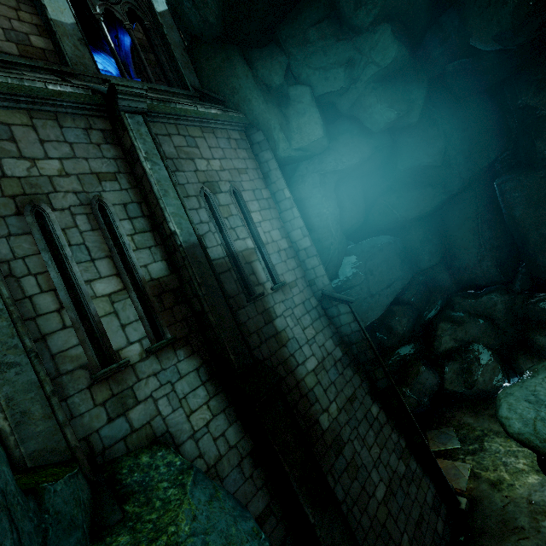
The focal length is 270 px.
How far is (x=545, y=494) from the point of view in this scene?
781cm

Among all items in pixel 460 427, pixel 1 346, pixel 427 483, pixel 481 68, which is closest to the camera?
pixel 1 346

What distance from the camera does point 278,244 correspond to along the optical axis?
812cm

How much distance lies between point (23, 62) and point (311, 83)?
22.7 feet

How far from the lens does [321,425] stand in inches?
267

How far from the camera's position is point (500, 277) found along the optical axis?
1264cm

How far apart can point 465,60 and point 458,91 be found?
108 centimetres

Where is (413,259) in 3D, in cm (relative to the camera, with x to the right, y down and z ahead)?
(721, -68, 1403)

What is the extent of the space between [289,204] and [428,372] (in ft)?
35.2

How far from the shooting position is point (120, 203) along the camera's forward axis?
18.1ft

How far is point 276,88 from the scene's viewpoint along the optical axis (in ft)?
26.7

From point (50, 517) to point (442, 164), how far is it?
14254 millimetres

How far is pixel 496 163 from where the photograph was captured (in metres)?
12.0

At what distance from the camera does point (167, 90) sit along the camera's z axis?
7.86 m

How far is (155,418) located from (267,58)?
9.74 metres

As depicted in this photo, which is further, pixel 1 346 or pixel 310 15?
pixel 310 15

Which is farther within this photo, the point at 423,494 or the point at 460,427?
the point at 460,427

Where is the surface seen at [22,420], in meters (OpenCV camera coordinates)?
(-3.12, 1.83, 3.40)

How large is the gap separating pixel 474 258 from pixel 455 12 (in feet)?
30.8

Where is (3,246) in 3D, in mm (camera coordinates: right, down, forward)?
(-4125, -412, 4184)

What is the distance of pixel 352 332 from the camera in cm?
847

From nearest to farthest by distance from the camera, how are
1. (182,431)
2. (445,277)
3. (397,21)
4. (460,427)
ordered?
(182,431), (397,21), (460,427), (445,277)

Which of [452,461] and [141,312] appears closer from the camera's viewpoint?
[141,312]
